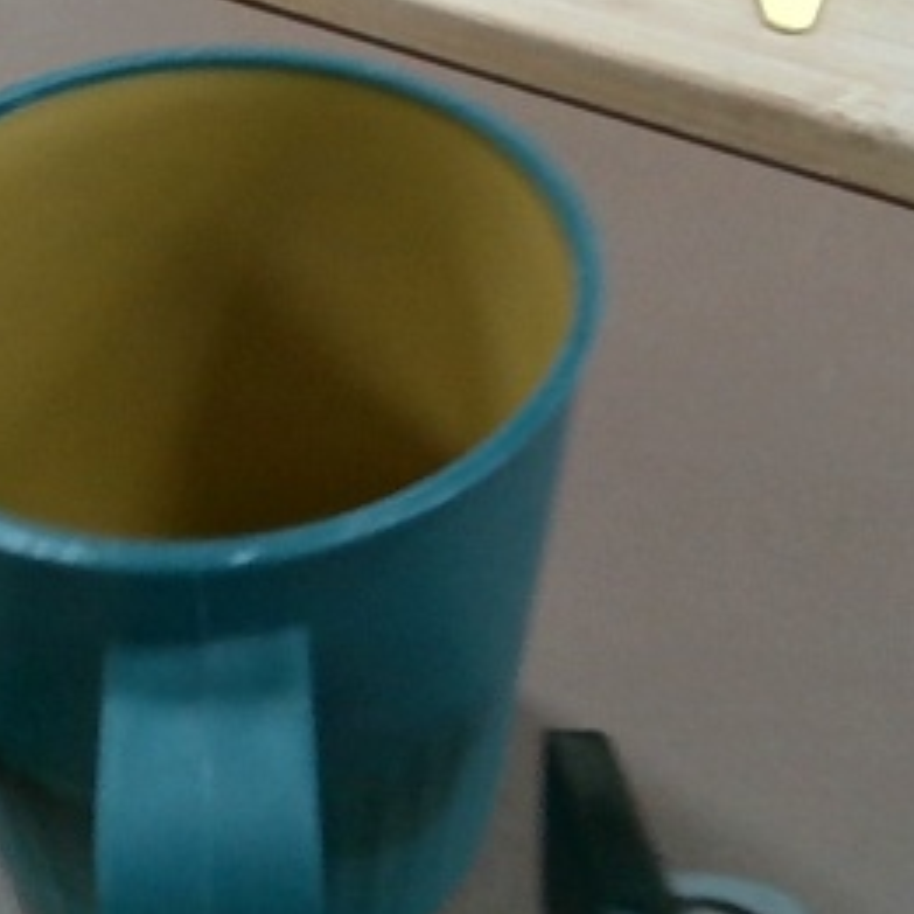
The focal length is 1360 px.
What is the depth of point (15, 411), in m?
0.17
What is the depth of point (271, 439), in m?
0.20
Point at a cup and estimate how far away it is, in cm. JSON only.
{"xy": [190, 344], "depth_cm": 18.8}
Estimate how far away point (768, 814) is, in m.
0.20
